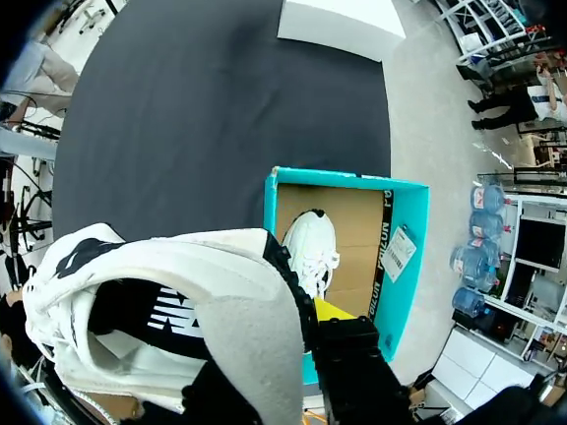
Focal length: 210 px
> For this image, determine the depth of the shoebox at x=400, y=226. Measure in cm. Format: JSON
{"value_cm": 39.0}
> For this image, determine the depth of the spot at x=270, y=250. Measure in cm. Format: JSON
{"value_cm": 12.6}
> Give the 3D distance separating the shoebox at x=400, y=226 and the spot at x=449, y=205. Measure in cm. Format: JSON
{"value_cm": 166.5}
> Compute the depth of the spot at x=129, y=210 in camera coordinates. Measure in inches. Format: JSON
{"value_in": 14.7}
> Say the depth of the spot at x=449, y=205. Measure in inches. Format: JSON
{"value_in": 57.4}
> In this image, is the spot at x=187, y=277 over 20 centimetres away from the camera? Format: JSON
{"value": false}
